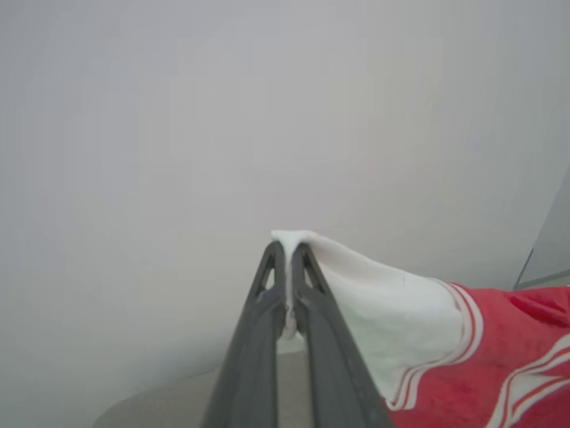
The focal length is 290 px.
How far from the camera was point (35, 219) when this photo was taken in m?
0.376

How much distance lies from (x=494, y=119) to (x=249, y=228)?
0.439 m

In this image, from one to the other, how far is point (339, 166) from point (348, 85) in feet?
0.379

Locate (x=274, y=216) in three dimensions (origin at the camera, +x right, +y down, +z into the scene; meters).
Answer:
(-0.016, 0.004, 0.464)

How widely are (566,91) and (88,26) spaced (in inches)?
27.66

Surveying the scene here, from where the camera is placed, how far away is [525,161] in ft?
1.708

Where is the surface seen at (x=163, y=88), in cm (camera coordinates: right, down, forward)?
(-14.2, -14.6, 33.5)

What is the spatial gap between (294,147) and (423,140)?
20.9 cm

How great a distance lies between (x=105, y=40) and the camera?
29.8cm

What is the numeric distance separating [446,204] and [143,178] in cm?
51.0

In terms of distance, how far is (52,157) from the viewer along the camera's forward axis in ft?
1.125

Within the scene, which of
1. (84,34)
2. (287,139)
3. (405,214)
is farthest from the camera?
(405,214)

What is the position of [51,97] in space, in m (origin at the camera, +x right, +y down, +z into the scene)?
(-0.254, -0.127, 0.308)

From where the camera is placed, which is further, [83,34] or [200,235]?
[200,235]

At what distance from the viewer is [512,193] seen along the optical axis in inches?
21.81

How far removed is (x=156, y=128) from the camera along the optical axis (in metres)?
0.358

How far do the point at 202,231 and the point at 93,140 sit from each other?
0.184 m

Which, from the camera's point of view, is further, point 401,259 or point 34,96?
point 401,259

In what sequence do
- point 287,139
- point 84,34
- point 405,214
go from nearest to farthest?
1. point 84,34
2. point 287,139
3. point 405,214

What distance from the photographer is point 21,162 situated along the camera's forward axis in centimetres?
33.6

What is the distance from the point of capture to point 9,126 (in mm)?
312

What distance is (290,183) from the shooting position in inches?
17.33
